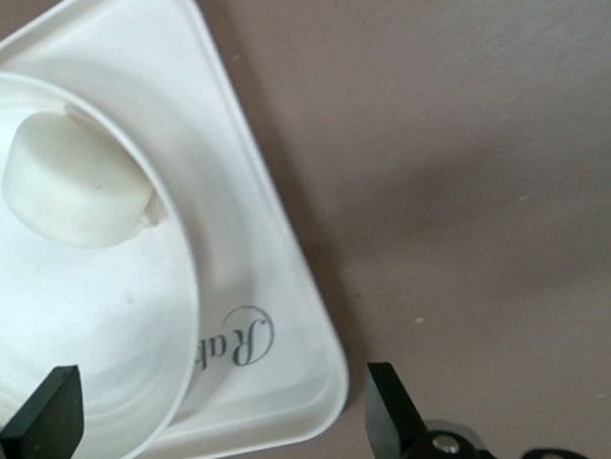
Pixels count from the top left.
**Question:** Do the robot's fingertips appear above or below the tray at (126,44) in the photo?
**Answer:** Below.

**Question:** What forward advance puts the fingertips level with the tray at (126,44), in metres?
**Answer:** About 0.080 m.

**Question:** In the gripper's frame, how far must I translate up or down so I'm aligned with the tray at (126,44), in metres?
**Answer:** Up 0.116 m.

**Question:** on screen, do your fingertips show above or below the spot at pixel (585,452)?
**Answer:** Above.

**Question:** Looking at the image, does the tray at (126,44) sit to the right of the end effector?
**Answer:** No.

